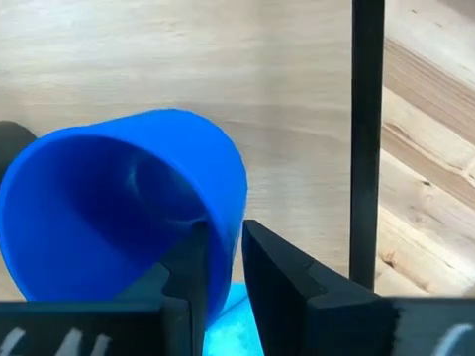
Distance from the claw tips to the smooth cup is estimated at 7.2 centimetres.
